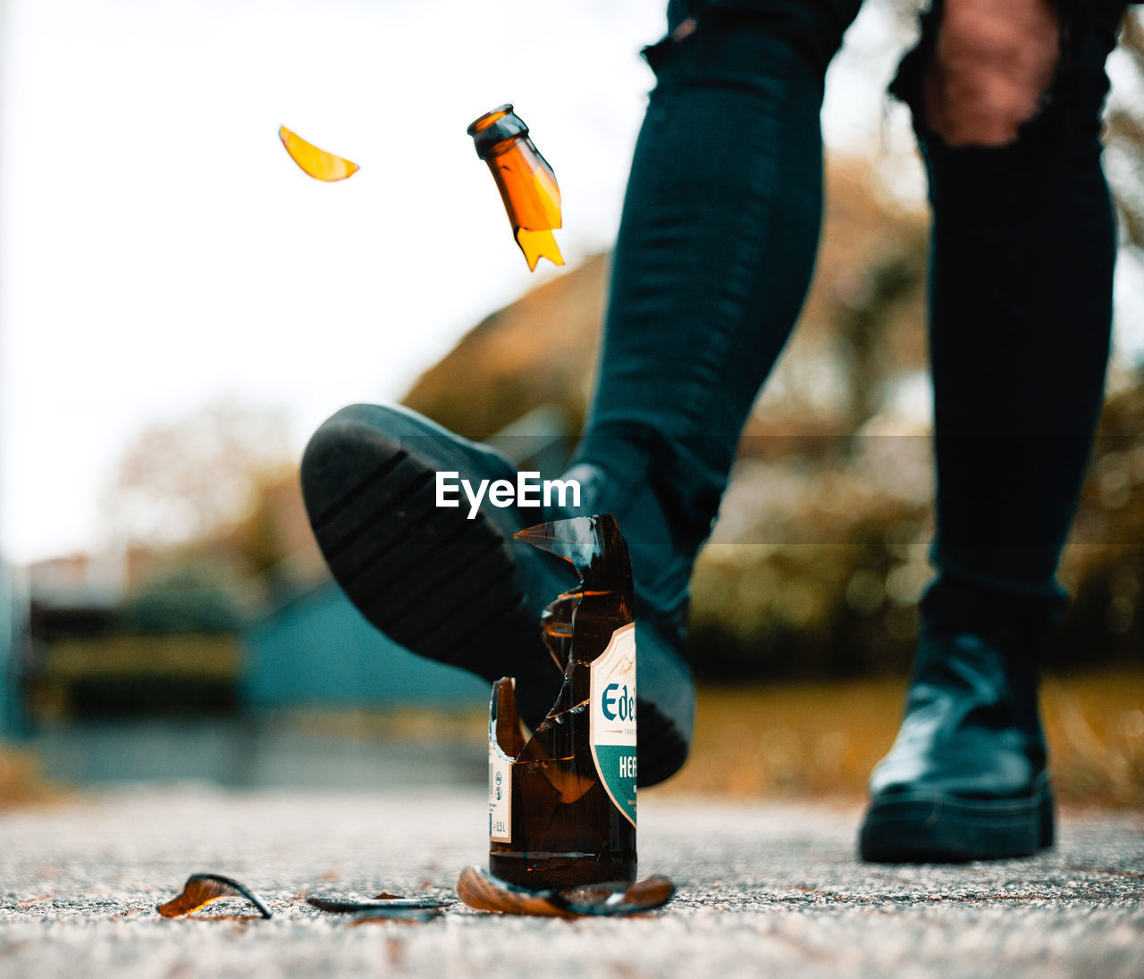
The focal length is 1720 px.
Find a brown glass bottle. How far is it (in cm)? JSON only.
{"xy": [578, 732], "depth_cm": 78.7}
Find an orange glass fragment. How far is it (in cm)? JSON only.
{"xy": [562, 899], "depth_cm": 75.1}
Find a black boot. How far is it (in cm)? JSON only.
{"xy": [460, 566], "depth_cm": 89.1}
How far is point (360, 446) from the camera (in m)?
0.878
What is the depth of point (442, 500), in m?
0.879
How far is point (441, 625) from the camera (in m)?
0.914
